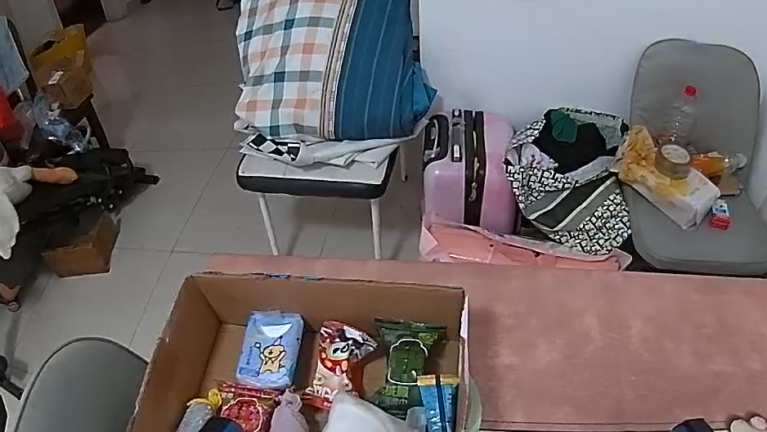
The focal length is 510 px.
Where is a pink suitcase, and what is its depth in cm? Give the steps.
Pixel: (465, 181)
Edges: (424, 170), (506, 172)
Apparent size = sqrt((506 - 424)^2 + (172 - 170)^2) = 82 px
True size: about 17.9 cm
Depth = focal length * true size / apparent size = 510 * 17.9 / 82 = 111.3 cm
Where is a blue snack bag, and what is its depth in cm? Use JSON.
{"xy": [270, 351], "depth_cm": 52.8}
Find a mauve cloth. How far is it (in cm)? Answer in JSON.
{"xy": [565, 351], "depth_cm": 57.0}
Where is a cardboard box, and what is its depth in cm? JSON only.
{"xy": [83, 251], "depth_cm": 141.7}
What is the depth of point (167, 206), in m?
1.662
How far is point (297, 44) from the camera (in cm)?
106.2
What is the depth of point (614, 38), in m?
1.035
